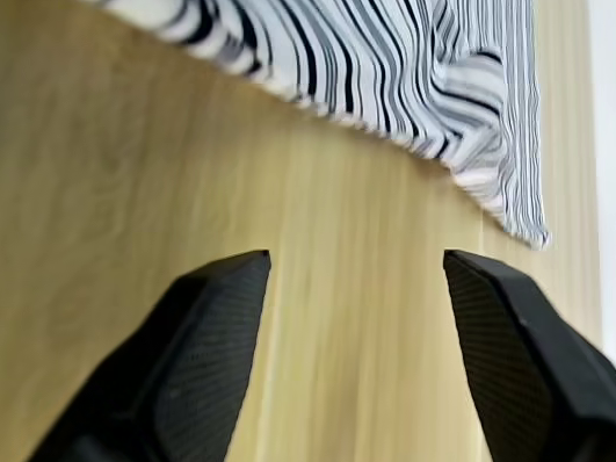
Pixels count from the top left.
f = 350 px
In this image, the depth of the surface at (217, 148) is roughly 5 inches.
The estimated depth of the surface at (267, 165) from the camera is 6 inches.
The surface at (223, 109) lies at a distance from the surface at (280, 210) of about 2 inches.
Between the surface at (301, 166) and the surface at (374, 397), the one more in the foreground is the surface at (301, 166).
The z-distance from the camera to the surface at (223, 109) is 5 inches.
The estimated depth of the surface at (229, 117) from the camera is 5 inches.
